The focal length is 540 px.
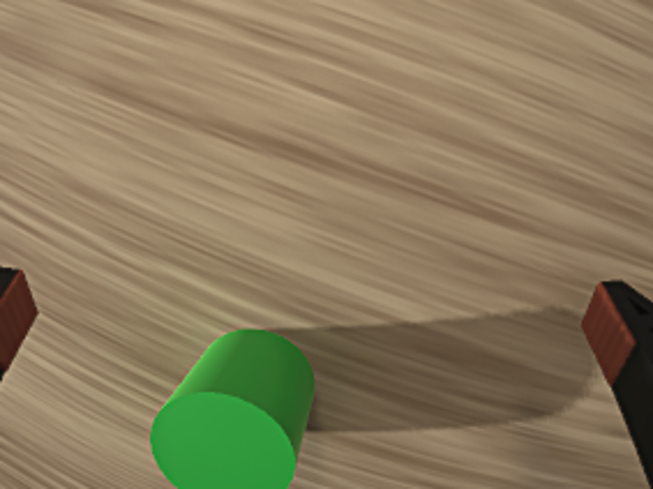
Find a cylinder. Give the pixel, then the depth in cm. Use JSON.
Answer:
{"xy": [236, 420], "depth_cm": 14.5}

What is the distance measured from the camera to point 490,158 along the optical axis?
0.17 meters

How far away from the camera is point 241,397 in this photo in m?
0.14

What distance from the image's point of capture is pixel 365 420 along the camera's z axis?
195 mm

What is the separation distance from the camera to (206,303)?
0.19 metres

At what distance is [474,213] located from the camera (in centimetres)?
17.4

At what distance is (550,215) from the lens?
0.17 metres

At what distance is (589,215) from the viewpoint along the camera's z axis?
17.1cm
